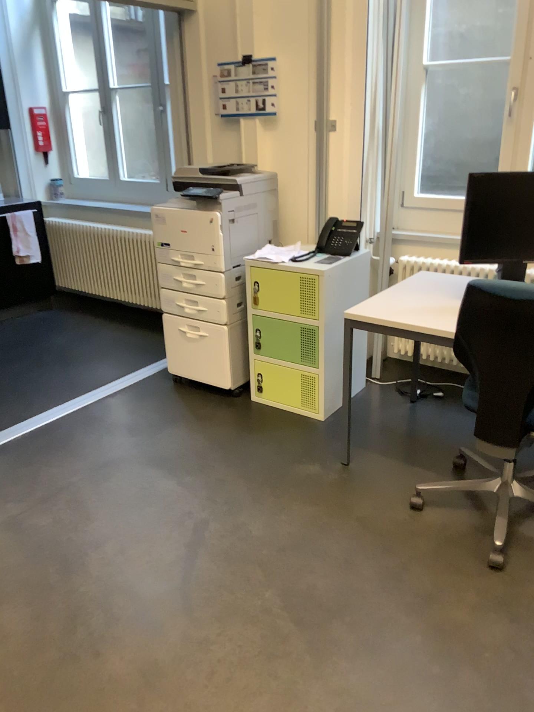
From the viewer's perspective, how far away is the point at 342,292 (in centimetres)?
295

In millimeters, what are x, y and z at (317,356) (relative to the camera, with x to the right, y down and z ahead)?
(256, 39, 2943)

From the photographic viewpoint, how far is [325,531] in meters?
2.26

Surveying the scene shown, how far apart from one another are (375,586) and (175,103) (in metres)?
3.06

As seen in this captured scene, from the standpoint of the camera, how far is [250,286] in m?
3.15

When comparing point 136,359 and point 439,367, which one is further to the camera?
point 136,359

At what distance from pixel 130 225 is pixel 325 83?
2128 mm

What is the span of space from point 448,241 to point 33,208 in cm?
328

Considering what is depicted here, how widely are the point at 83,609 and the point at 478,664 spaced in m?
1.22

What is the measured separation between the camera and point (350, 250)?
3059 millimetres

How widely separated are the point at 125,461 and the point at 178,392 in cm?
76

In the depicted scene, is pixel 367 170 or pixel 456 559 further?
pixel 367 170

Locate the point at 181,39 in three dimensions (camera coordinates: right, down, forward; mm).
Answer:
(-517, -1879, 3584)

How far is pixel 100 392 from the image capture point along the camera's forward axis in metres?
3.46

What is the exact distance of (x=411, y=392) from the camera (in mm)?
3365

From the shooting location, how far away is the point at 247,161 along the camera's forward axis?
355cm

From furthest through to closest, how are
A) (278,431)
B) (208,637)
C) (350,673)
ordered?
1. (278,431)
2. (208,637)
3. (350,673)

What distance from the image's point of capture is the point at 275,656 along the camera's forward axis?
173cm

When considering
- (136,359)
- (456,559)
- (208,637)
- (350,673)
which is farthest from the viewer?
(136,359)

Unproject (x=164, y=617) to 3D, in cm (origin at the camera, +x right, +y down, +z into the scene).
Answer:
(-32, 86, 188)

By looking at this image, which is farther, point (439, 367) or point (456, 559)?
point (439, 367)

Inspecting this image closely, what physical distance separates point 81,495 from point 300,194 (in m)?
1.97

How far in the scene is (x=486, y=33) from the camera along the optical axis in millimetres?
3043
